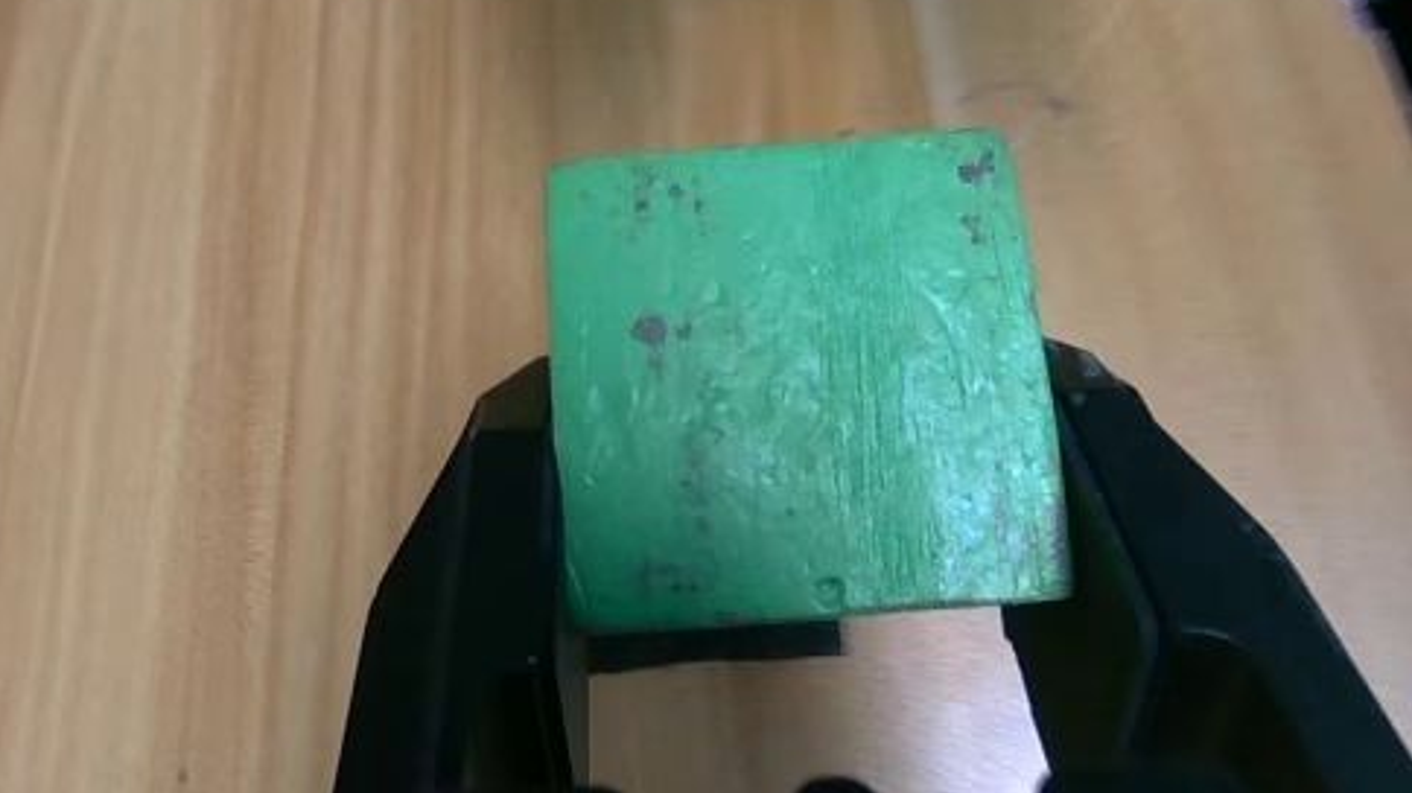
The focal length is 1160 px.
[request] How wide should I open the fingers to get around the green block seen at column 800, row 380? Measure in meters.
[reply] 0.043 m
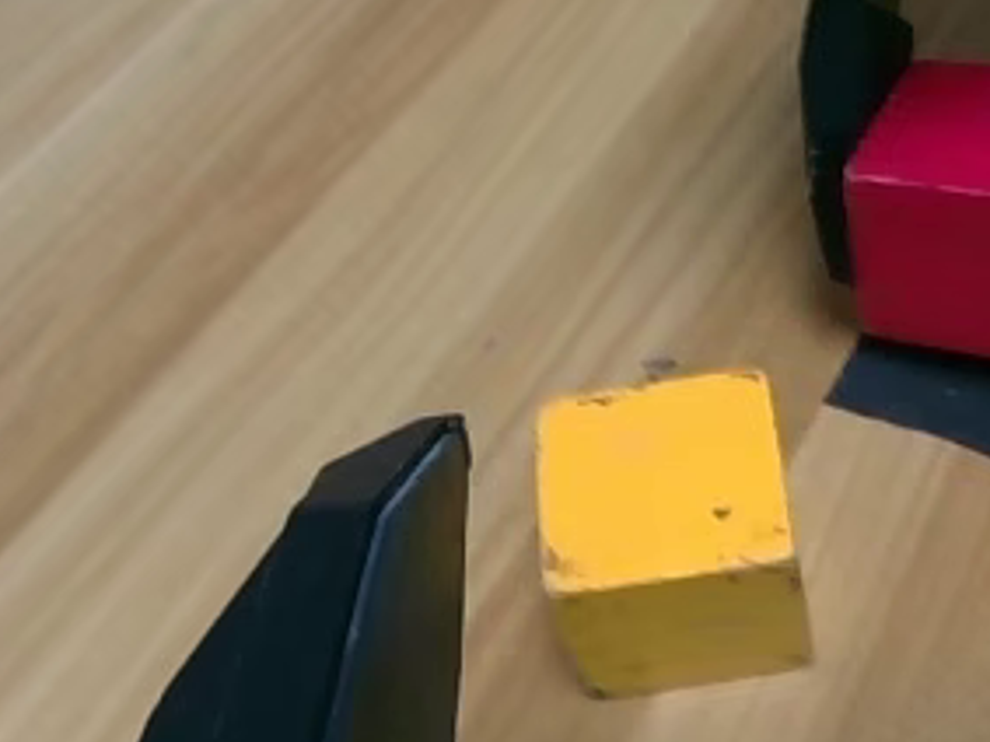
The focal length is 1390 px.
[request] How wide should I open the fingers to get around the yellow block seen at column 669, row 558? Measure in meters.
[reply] 0.040 m
